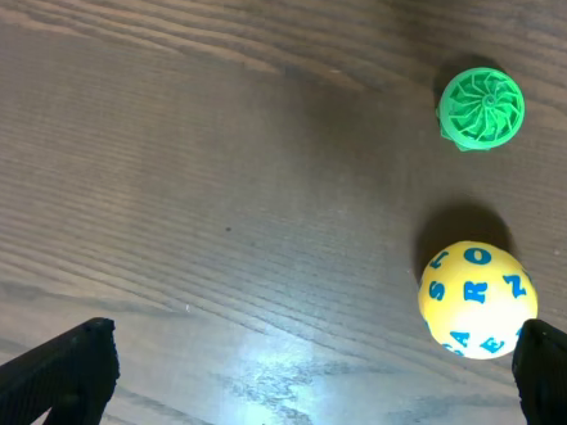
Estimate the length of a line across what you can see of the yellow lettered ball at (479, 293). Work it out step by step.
Real size ≈ 6.3 cm
Endpoints: (444, 347), (506, 253)
Size in pixels = √((506 - 444)² + (347 - 253)²) = 113 px
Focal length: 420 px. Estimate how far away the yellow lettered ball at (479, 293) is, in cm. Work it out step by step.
Distance = focal length · real size / size in pixels = 420 · 6.3 / 113 = 23.4 cm
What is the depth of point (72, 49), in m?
0.312
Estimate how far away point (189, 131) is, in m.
0.301
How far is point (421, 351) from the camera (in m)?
0.279
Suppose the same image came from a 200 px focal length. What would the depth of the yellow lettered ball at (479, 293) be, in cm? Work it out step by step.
Distance = focal length · real size / size in pixels = 200 · 6.3 / 113 = 11.2 cm
